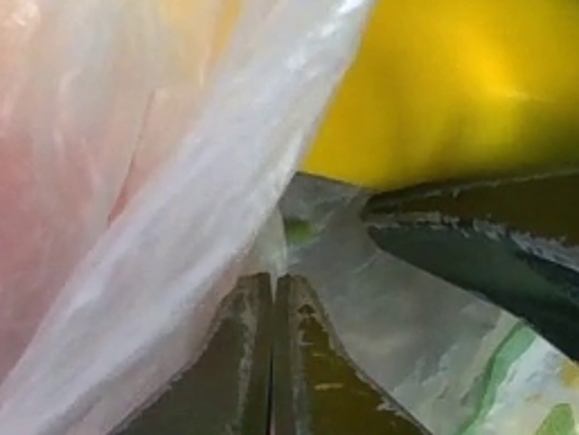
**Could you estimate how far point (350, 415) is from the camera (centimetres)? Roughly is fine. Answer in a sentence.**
Relative to the camera, point (350, 415) sits at a depth of 9 cm.

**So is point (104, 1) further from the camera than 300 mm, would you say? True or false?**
False

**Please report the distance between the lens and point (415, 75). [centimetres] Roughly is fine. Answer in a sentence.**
From the viewpoint of this photo, point (415, 75) is 14 cm away.

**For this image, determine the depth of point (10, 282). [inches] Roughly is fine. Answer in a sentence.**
The camera is separated from point (10, 282) by 5 in.

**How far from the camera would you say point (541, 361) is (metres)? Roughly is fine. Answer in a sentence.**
The depth of point (541, 361) is 0.19 m.

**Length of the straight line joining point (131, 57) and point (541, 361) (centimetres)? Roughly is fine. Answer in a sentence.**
The estimated distance from point (541, 361) to point (131, 57) is 10 cm.

